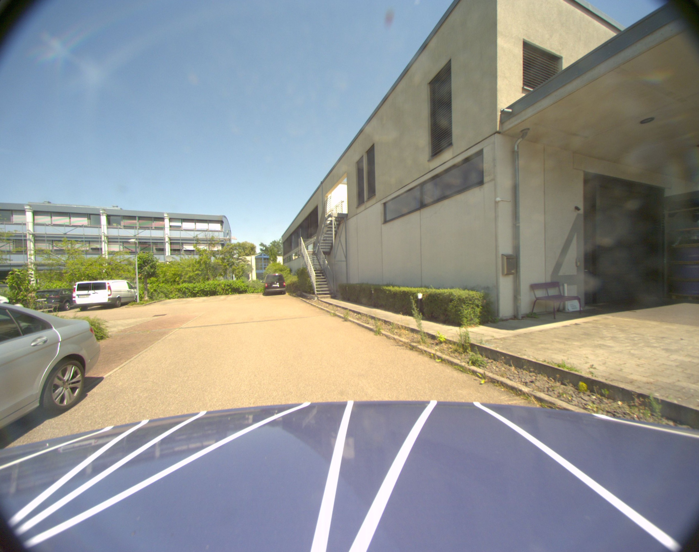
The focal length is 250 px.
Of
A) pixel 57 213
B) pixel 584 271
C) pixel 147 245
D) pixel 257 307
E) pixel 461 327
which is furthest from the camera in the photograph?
pixel 147 245

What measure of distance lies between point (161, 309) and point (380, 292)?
14.8 m

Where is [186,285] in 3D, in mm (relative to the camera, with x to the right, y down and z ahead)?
(-14709, 557, 21928)

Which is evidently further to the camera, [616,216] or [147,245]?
[147,245]

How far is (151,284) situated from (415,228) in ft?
80.2

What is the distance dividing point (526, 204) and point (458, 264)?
2.23 meters

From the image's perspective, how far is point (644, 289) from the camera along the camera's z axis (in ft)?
31.5

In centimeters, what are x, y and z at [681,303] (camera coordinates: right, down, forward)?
(1156, 86, 858)

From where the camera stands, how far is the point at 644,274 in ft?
31.2

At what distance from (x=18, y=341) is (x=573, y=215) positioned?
11332 mm

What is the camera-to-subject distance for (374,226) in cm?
1206

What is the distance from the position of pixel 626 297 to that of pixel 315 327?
1142cm

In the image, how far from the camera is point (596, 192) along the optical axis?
8057 millimetres

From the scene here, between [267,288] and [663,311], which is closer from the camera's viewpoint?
[663,311]

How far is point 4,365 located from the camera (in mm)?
2418

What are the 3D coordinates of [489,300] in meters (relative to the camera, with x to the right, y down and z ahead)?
(3.60, 0.56, 6.35)

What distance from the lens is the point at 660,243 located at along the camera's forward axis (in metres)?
9.09

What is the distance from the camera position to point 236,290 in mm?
23926

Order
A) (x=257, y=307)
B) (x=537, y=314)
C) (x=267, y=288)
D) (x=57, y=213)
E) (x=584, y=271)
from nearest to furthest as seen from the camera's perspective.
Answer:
(x=537, y=314)
(x=584, y=271)
(x=257, y=307)
(x=267, y=288)
(x=57, y=213)

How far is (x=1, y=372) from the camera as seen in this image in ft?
7.68

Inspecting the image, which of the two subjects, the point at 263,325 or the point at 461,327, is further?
the point at 263,325

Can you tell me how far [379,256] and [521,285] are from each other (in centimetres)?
638

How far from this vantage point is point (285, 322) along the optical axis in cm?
942
